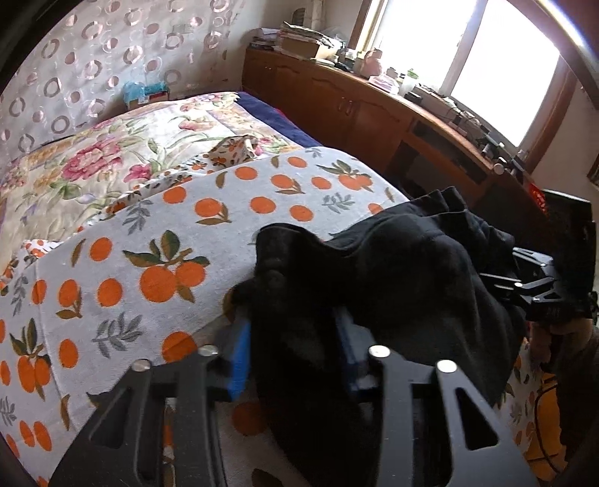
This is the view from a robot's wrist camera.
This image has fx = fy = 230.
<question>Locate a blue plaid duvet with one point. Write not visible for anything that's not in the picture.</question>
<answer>not visible</answer>
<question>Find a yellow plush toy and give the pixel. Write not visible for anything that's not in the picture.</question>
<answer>not visible</answer>
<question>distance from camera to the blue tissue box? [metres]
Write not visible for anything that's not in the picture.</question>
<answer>~1.034 m</answer>
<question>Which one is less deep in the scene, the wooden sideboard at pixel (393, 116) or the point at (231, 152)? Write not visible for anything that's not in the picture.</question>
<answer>The point at (231, 152)</answer>
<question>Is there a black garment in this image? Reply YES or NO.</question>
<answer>YES</answer>
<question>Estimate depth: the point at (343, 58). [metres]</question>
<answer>~1.141 m</answer>
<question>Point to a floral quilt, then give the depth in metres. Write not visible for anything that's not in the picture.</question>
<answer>(112, 157), 0.543 m</answer>
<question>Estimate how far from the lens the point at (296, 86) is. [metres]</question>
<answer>~1.246 m</answer>
